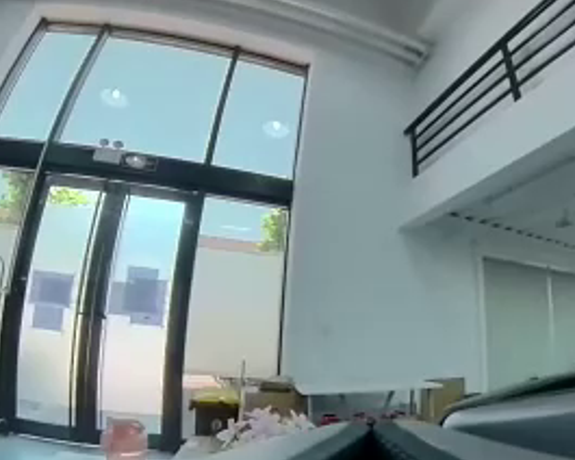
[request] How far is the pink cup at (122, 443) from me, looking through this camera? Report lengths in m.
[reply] approximately 0.52 meters
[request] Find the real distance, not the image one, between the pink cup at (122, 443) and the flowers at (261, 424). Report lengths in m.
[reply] approximately 0.27 meters
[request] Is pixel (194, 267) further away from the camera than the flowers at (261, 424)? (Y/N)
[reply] Y
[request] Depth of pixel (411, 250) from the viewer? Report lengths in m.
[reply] approximately 3.28 meters
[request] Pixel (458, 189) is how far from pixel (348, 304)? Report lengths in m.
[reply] approximately 1.45 meters
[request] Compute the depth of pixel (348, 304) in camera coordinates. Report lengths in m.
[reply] approximately 2.97 meters
